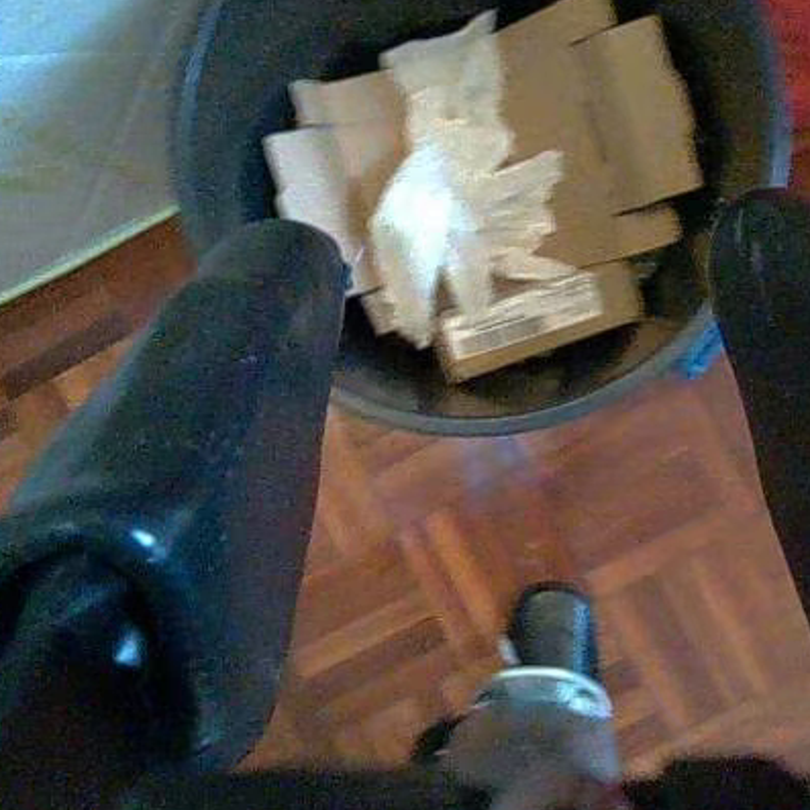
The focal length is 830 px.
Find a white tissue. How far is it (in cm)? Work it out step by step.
Pixel: (468, 219)
Edge pixels: (404, 46), (493, 276)
Apparent size = √((493 − 404)² + (276 − 46)²) = 247 px
True size ≈ 14.5 cm
Distance = focal length × true size / apparent size = 830 × 14.5 / 247 = 48.7 cm
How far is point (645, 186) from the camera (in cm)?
45.3
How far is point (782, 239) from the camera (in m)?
0.08
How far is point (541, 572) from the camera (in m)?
0.64
